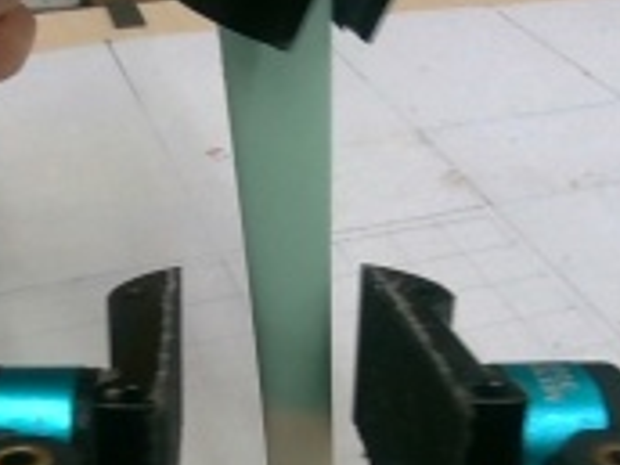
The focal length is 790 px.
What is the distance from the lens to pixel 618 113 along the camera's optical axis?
0.44 m

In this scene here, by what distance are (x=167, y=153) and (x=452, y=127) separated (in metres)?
0.14

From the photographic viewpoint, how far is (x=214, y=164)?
1.182 feet

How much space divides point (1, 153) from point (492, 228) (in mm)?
219

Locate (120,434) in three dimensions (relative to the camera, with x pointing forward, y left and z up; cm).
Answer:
(7.6, 1.9, -2.0)

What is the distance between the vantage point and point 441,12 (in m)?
0.53

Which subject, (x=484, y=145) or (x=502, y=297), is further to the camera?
(x=484, y=145)

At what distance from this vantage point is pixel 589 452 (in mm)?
70

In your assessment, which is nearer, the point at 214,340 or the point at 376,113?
the point at 214,340

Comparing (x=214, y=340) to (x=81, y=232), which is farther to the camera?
(x=81, y=232)

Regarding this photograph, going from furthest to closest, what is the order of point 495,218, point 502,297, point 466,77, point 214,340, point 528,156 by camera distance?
point 466,77 → point 528,156 → point 495,218 → point 502,297 → point 214,340

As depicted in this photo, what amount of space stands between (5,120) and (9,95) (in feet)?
0.08

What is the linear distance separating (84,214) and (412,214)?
139mm

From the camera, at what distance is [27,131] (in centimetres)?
36.7

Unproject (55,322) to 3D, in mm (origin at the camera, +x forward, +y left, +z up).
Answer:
(267, 90, -32)

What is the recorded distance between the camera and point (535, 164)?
39.0 centimetres

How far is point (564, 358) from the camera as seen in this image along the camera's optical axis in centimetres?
28.5

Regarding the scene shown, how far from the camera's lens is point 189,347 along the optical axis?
26.6 cm

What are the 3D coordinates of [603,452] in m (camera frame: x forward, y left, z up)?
(0.071, -0.025, -0.019)

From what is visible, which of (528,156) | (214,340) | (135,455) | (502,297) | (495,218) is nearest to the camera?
(135,455)

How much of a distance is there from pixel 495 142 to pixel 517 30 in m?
0.14

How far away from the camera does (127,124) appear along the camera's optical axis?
1.247ft

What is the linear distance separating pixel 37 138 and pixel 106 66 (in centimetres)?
8.1
